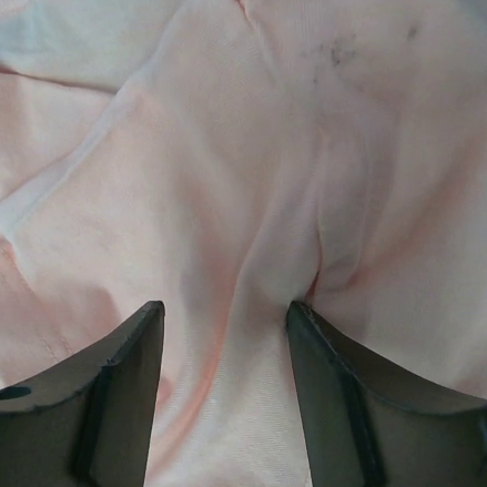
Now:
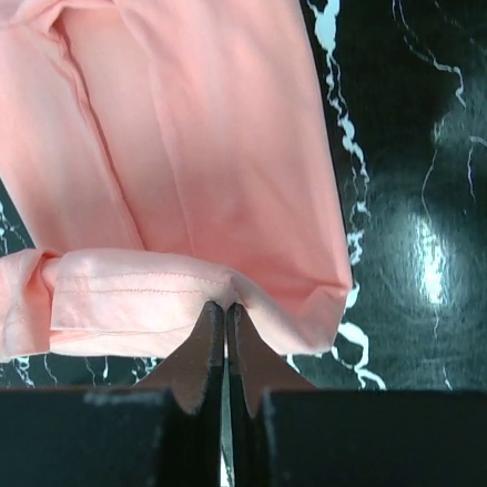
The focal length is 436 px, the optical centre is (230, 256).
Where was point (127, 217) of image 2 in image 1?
out of view
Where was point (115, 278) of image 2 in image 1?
out of view
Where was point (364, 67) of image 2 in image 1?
out of view
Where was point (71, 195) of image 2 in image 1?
out of view
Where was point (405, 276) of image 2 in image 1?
out of view
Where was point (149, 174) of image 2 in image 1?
out of view
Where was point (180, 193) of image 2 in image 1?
out of view
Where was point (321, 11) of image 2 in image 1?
out of view
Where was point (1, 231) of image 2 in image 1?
out of view
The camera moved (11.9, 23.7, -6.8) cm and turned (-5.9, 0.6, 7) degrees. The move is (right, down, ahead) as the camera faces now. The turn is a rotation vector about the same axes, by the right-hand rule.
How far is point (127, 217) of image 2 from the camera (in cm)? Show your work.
In image 1: out of view, so can't triangulate
Estimated depth ~ 30.4 cm
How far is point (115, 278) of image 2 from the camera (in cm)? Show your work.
In image 1: out of view, so can't triangulate
Estimated depth ~ 18.7 cm
